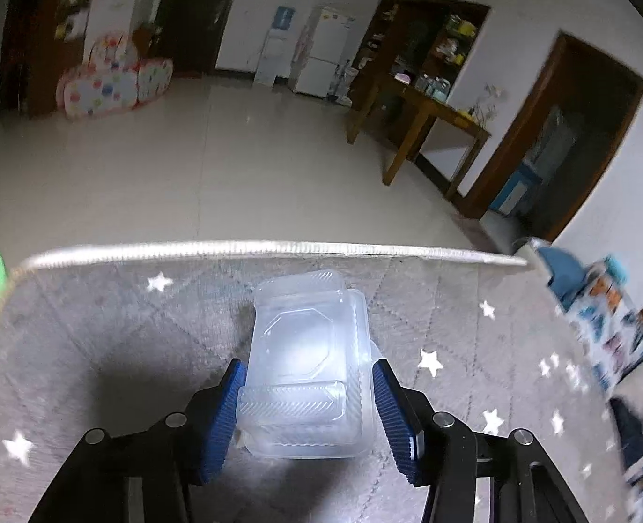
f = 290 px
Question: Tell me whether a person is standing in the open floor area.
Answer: No, nobody is there.

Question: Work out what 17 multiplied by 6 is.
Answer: 17 multiplied by 6 is 102.

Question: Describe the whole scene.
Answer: A black gripper with blue ribbed finger pads is positioned around a clear plastic container on a grey quilted surface with white stars. Beyond it is a room with a shiny pale tiled floor, a wooden table, a white fridge and dark wooden doorways. A polka-dotted item sits on the floor at the upper left, and patterned fabric is bunched up at the right.

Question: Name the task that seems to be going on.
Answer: Gripping a clear plastic container.

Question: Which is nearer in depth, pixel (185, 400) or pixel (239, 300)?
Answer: Pixel (185, 400) is the nearer one.

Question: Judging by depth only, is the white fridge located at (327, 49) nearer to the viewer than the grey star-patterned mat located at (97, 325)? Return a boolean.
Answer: False

